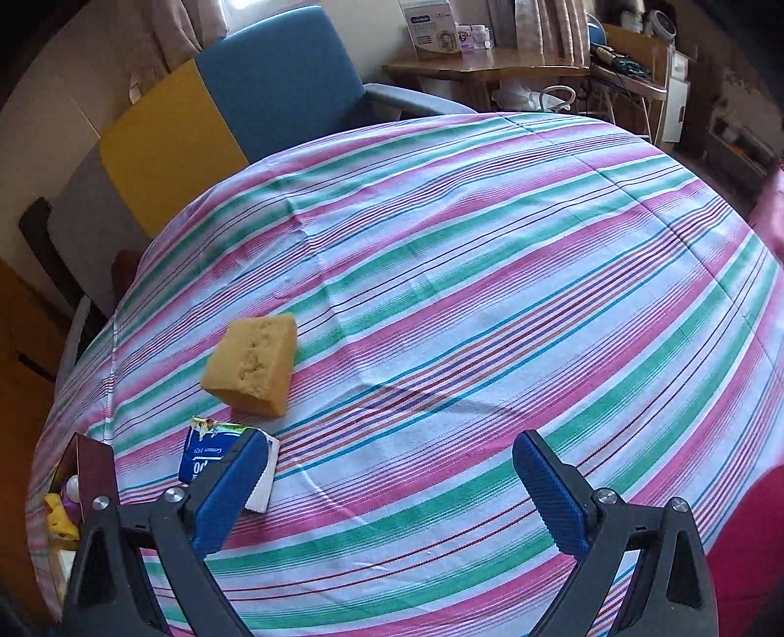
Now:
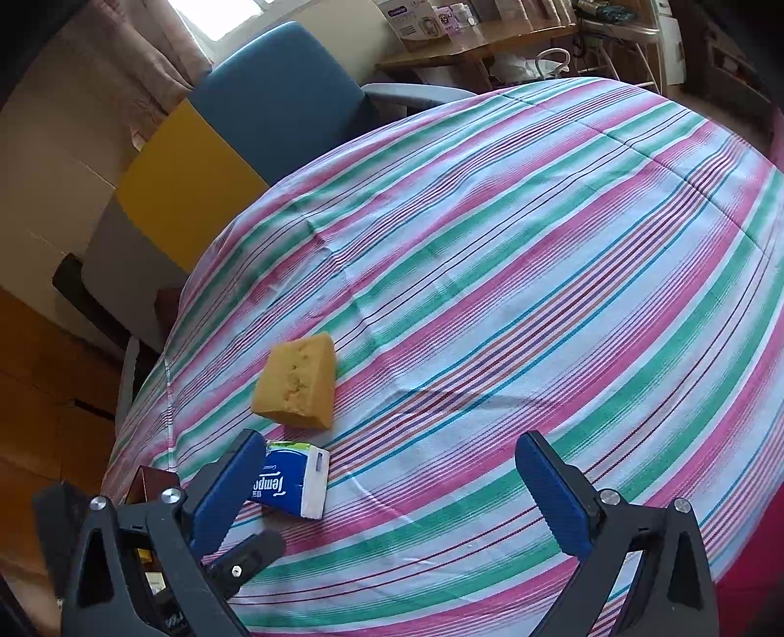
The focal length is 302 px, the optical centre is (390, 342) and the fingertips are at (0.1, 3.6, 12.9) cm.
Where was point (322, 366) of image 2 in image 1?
[283, 348]
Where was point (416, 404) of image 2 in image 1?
[379, 400]
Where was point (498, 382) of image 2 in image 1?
[468, 387]
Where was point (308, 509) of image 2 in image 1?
[253, 501]
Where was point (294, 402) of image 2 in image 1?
[250, 381]
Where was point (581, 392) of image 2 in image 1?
[551, 406]
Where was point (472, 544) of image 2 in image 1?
[431, 551]
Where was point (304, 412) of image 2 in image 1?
[258, 394]
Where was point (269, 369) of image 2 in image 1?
[225, 344]
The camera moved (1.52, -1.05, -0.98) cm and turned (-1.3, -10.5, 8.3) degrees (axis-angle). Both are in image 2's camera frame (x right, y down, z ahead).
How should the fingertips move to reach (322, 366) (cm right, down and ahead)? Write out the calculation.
In image 1: (283, 348)
Lens distortion: too large to triangulate
Depth ≈ 21.8 cm
Right of the camera = (x - centre x) × depth / focal length = (322 - 390) × 21.8 / 302 = -4.9 cm
Down from the camera = (y - centre y) × depth / focal length = (366 - 342) × 21.8 / 302 = 1.7 cm
Offset = (right, down, depth) - fingertips = (-4.9, 1.7, 21.8) - (0.1, 3.6, 12.9) = (-5.0, -1.9, 8.9) cm
If I closed now, would that point be between the fingertips? no
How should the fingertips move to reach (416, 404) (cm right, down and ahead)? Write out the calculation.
In image 1: (379, 400)
Lens distortion: small
Without the rotation = (379, 400) rotated by (1.3, 10.5, -8.3) degrees = (443, 391)
Parallax in x = 443 - 416 = 27 px
Pixels from centre = 443 - 390 = 53 px
Depth = (focal length × move right - pixels from centre × move ahead) / parallax = (302 × 1.52 - 53 × (-0.98)) / 27 = (459.04 - (-51.94)) / 27 = 510.98 / 27 = 18.9 cm
Right of the camera = (x - centre x) × depth / focal length = (416 - 390) × 18.9 / 302 = 1.6 cm
Down from the camera = (y - centre y) × depth / focal length = (404 - 342) × 18.9 / 302 = 3.9 cm
Offset = (right, down, depth) - fingertips = (1.6, 3.9, 18.9) - (0.1, 3.6, 12.9) = (1.5, 0.3, 6.0) cm
If I closed now, would that point be between the fingertips? no
